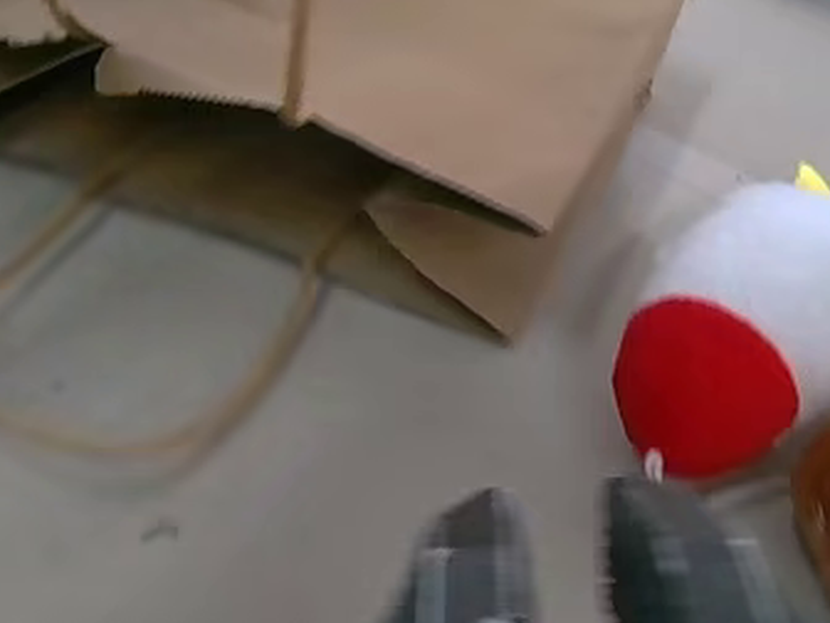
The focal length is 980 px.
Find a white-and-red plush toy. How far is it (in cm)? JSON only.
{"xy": [789, 307], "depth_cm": 23.3}
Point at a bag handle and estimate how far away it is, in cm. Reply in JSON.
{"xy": [213, 426], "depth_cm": 24.3}
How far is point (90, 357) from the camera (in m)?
0.252
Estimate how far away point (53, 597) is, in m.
0.208
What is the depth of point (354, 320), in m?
0.273
